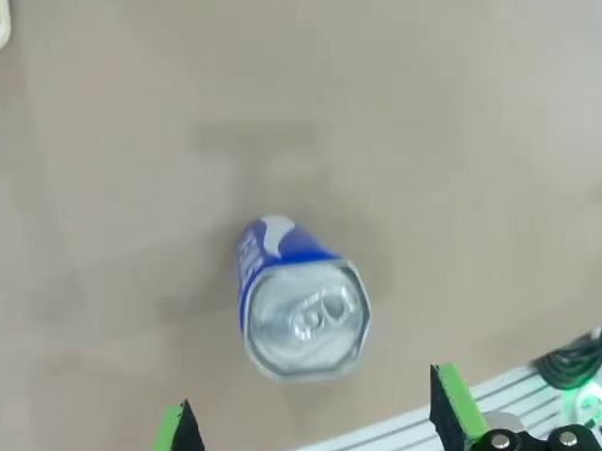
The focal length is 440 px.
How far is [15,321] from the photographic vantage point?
0.807 feet

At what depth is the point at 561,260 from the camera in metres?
0.383

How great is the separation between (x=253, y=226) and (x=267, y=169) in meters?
0.044

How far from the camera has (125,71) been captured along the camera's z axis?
0.843ft

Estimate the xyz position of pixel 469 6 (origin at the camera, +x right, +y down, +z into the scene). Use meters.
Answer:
(0.145, -0.190, 0.327)

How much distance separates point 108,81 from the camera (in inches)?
10.00

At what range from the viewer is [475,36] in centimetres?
33.1

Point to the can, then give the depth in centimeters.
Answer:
(301, 314), 16.6 centimeters

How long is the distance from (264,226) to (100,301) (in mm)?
121

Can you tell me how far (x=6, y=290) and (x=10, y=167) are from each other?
0.082 metres

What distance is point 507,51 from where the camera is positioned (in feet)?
1.123

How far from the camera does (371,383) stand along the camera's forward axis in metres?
0.328

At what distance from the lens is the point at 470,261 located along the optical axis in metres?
0.346

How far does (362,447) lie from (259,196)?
36.0 centimetres

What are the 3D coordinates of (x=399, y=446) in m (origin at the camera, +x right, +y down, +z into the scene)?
(0.127, 0.277, 0.496)
